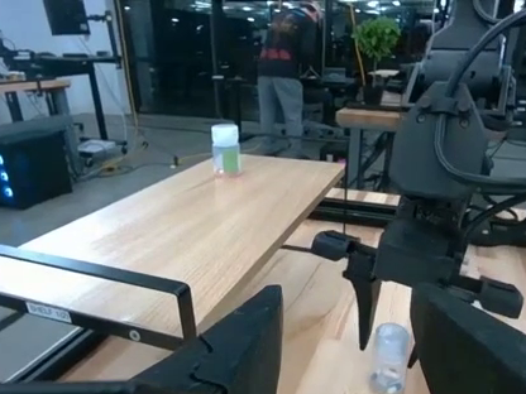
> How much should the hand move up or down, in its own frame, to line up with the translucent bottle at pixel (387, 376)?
0.204 m down
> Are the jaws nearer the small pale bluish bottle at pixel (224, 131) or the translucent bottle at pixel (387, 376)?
the translucent bottle
